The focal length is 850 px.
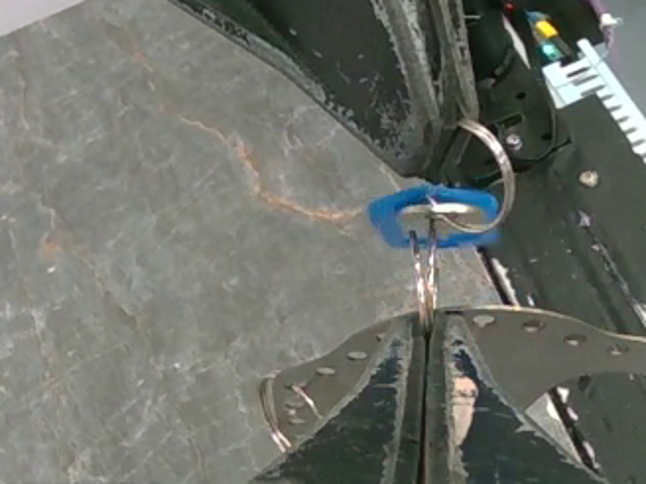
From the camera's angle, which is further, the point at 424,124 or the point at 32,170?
the point at 32,170

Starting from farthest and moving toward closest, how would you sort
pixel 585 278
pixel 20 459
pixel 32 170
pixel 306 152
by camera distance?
pixel 32 170 > pixel 306 152 > pixel 20 459 > pixel 585 278

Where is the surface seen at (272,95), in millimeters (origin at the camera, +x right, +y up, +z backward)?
(-34, 107, -632)

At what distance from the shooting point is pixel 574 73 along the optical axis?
0.552 metres

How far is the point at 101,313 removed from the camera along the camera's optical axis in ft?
1.869

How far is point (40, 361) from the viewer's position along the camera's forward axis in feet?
1.850

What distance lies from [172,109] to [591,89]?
1.018ft

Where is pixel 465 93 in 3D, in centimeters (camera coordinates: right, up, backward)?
(2.2, 2.3, -12.7)

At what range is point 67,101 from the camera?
701mm

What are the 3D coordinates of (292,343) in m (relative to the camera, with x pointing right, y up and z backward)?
(-0.016, -0.060, -0.511)

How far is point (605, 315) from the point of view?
0.453 metres

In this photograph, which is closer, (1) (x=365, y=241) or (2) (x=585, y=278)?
(2) (x=585, y=278)

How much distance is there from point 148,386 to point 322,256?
12.9cm

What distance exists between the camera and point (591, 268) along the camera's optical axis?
47.2cm

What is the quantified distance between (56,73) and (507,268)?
1.400 feet

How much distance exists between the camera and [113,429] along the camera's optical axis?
51.7 centimetres

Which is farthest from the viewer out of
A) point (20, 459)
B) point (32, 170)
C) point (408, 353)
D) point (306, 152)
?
point (32, 170)

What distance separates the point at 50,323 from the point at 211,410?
0.461 feet

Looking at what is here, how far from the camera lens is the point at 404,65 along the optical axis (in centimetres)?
12.3

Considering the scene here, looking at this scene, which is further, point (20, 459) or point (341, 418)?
point (20, 459)

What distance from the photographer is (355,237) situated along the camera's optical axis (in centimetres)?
54.0

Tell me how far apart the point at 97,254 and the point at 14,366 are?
0.288 feet

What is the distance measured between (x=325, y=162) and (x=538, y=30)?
0.582 feet
